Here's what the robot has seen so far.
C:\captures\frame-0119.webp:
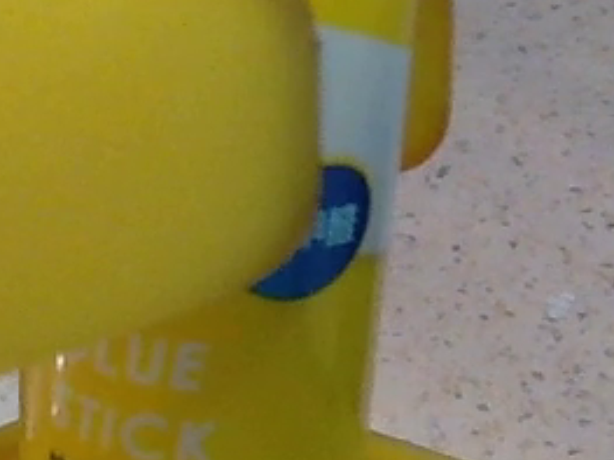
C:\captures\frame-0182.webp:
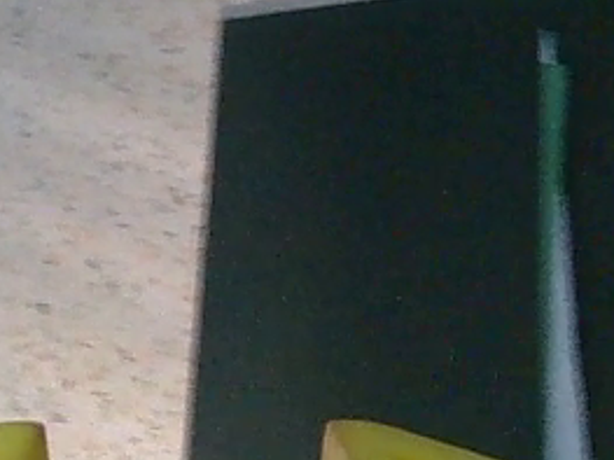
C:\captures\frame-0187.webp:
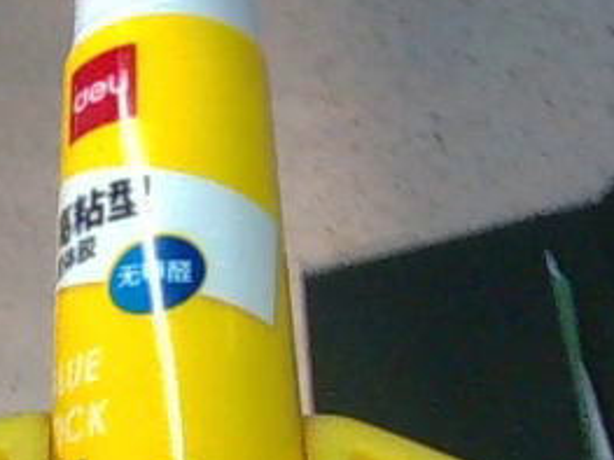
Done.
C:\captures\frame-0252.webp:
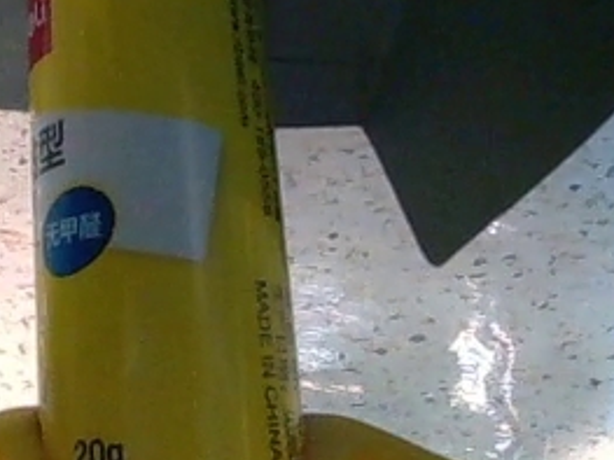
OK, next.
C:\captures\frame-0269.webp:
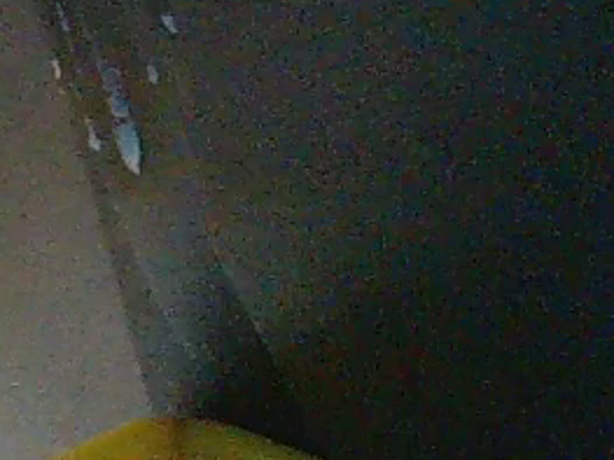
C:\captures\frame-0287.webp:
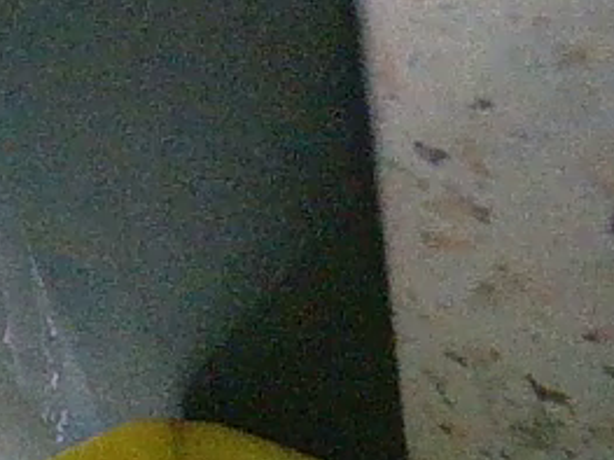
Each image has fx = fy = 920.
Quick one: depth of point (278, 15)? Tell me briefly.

Estimated at 64 millimetres.

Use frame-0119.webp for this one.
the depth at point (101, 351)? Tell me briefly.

About 53 millimetres.

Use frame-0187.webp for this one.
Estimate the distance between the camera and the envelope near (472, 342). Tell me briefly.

Roughly 366 millimetres.

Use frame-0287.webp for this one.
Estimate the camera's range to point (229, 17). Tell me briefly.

Point (229, 17) sits about 67 millimetres away.

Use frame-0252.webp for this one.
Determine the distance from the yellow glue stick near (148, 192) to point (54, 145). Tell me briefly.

Best guess: 11 millimetres.

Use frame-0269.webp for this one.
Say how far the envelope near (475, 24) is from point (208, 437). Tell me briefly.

Best guess: 45 millimetres.

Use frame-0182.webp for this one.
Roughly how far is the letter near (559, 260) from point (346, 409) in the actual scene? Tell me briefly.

~72 millimetres

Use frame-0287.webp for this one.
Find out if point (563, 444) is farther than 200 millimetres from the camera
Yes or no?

No

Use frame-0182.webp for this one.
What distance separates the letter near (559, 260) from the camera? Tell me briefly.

About 247 millimetres.

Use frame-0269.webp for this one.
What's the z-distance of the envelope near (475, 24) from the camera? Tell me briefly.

Depth: 63 millimetres.

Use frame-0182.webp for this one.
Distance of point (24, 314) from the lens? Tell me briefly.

327 millimetres, roughly.

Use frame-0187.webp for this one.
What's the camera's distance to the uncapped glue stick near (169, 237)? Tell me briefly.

It's about 86 millimetres away.

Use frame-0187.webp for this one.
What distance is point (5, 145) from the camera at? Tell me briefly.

548 millimetres, roughly.

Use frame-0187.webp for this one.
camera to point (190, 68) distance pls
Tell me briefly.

That's 96 millimetres.

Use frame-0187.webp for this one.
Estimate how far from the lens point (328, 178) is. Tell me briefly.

Roughly 422 millimetres from the viewpoint.

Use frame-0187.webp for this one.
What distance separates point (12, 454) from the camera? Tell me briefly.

Its depth is about 82 millimetres.

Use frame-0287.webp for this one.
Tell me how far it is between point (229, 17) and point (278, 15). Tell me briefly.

Around 5 millimetres, point to point.

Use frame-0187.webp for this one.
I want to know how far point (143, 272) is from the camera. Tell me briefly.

About 85 millimetres from the camera.

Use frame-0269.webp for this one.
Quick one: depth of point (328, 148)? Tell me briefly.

Close to 73 millimetres.

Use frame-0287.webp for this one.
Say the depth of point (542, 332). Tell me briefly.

I'd say 65 millimetres.

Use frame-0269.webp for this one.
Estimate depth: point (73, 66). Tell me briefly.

84 millimetres from the camera.

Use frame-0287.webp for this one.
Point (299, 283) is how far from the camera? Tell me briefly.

Around 75 millimetres.

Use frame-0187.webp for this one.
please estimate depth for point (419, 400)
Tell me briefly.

Looks like 370 millimetres.

